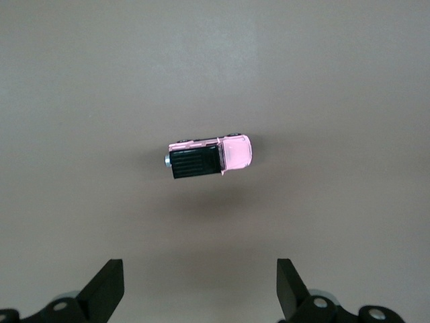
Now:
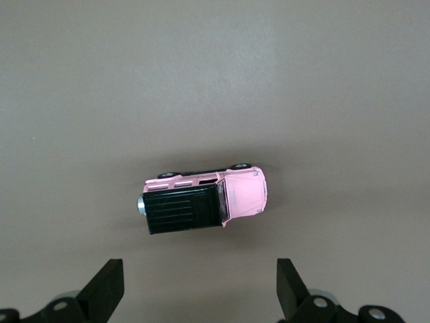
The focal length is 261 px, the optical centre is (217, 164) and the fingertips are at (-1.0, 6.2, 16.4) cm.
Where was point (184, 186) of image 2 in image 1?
[196, 147]
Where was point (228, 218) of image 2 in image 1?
[225, 169]
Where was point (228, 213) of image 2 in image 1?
[225, 165]
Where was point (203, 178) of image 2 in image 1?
[208, 142]
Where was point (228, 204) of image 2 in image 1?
[225, 160]
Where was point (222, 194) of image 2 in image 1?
[221, 153]
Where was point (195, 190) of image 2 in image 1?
[203, 149]
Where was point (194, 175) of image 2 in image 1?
[202, 141]
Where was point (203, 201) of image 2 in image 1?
[209, 157]
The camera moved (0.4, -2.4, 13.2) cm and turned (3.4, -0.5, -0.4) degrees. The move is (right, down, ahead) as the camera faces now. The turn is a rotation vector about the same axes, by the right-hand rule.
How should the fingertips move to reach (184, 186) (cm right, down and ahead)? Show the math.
Same point in image 1: (196, 147)
Lens distortion: small
With the camera's turn undone = (196, 147) rotated by (-3.4, 0.5, 0.4) degrees = (198, 162)
Shift in y = 162 − 186 = -24 px
Pixels from centre = 162 − 164 = -2 px
Depth = (focal length × move down − pixels from centre × move ahead) ÷ shift = (261 × (-2.4) − (-2) × 13.2) ÷ (-24) = (-626.4 − (-26.4)) ÷ (-24) = -600 ÷ (-24) = 25.0 cm
Right of the camera = (x − centre x) × depth ÷ focal length = (184 − 217) × 25.0 ÷ 261 = -3.2 cm
Down from the camera = (y − centre y) × depth ÷ focal length = (186 − 164) × 25.0 ÷ 261 = 2.1 cm
From the fingertips = (right, down, depth) − fingertips = (-3.2, 2.1, 25.0) − (-1.0, 6.2, 16.4) = (-2.2, -4.1, 8.6) cm
If I closed now, would that point be between the fingertips? no
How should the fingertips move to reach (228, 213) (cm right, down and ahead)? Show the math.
Same point in image 1: (225, 165)
Lens distortion: small
With the camera's turn undone = (225, 165) rotated by (-3.4, 0.5, 0.4) degrees = (227, 181)
Shift in y = 181 − 213 = -32 px
Pixels from centre = 181 − 164 = 17 px
Depth = (focal length × move down − pixels from centre × move ahead) ÷ shift = (261 × (-2.4) − 17 × 13.2) ÷ (-32) = (-626.4 − 224.4) ÷ (-32) = -850.8 ÷ (-32) = 26.6 cm
Right of the camera = (x − centre x) × depth ÷ focal length = (228 − 217) × 26.6 ÷ 261 = 1.1 cm
Down from the camera = (y − centre y) × depth ÷ focal length = (213 − 164) × 26.6 ÷ 261 = 5.0 cm
From the fingertips = (right, down, depth) − fingertips = (1.1, 5.0, 26.6) − (-1.0, 6.2, 16.4) = (2.1, -1.2, 10.2) cm
If I closed now, would that point be between the fingertips? no
